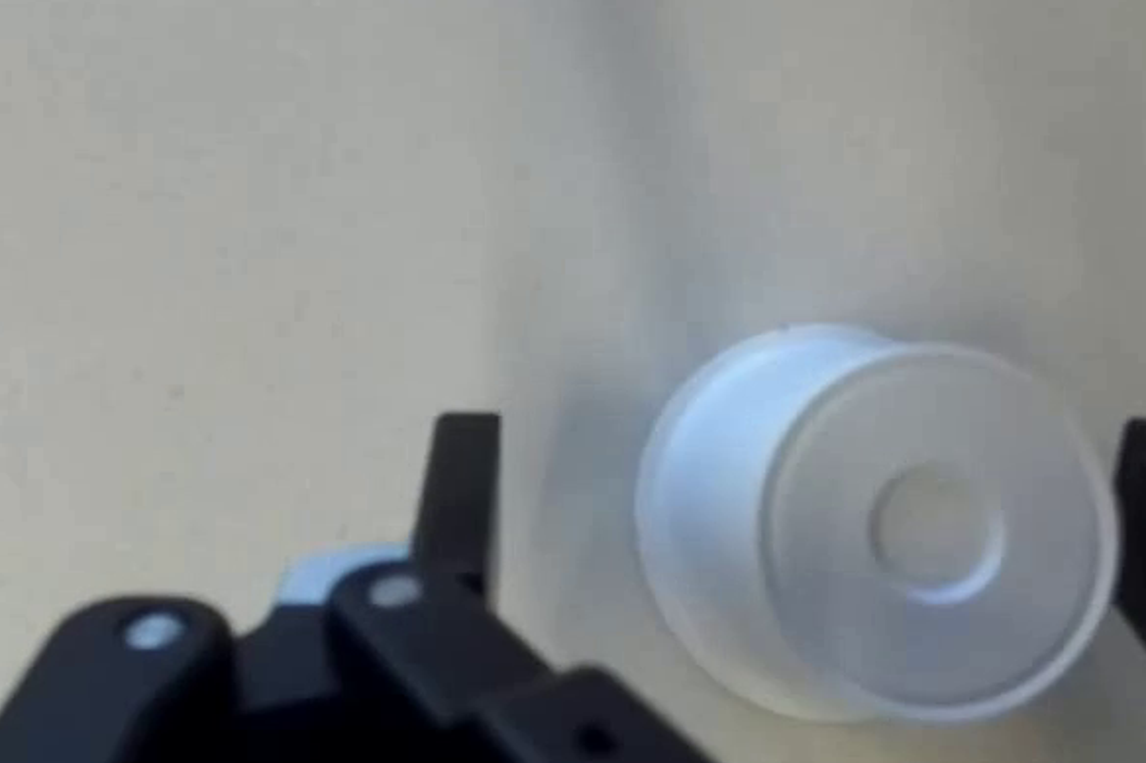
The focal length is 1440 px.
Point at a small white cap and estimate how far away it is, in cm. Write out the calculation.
Pixel: (874, 501)
Edges: (876, 336), (876, 714)
Apparent size = 714 − 336 = 378 px
Physical size ≈ 3.8 cm
Distance = focal length × physical size / apparent size = 1440 × 3.8 / 378 = 14.5 cm
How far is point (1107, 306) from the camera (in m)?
0.195
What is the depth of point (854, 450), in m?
0.144
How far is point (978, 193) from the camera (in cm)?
19.5
